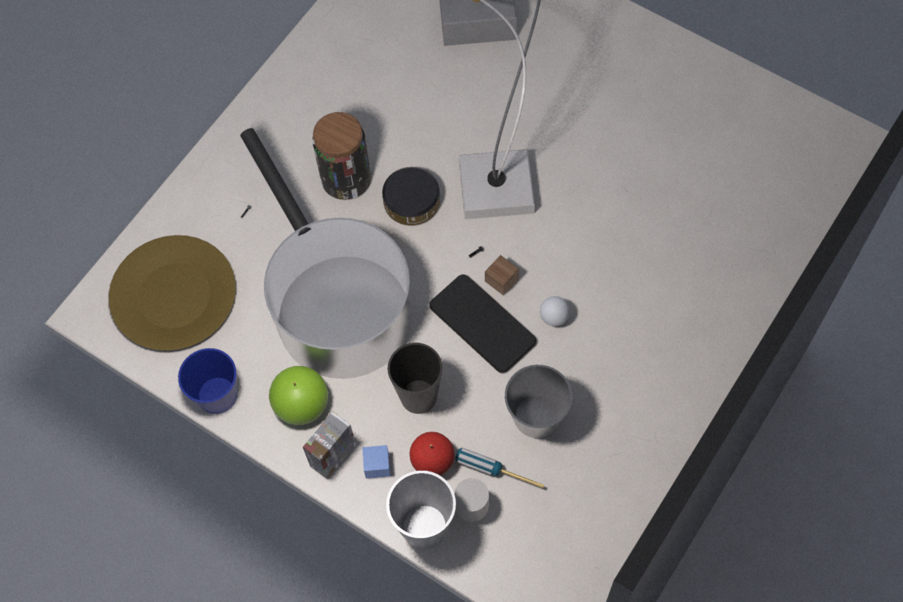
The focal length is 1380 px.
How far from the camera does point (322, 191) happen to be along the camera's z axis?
207.7cm

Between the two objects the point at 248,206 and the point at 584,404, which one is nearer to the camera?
the point at 584,404

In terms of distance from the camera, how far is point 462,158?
2.061 metres

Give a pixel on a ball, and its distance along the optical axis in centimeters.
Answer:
[554,311], 194.1 centimeters

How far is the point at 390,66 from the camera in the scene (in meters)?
2.168

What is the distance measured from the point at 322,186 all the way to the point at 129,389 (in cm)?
97.1

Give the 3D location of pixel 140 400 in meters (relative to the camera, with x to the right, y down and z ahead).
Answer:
(-0.638, 0.204, 2.832)

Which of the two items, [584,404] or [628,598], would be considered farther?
[584,404]

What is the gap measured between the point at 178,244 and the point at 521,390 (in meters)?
0.555

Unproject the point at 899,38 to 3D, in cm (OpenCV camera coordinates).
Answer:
(102.6, -60.1, 315.4)

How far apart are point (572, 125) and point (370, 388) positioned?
0.523 m

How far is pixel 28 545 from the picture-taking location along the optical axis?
271.0 centimetres

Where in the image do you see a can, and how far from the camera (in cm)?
(410, 196), 203.0 cm

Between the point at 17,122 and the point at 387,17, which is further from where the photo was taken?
the point at 17,122

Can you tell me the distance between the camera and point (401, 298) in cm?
199.6

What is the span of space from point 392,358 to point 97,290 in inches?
18.97

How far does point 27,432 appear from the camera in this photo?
280.8 centimetres

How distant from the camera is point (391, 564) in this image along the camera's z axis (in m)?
2.677

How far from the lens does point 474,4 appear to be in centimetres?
214.0
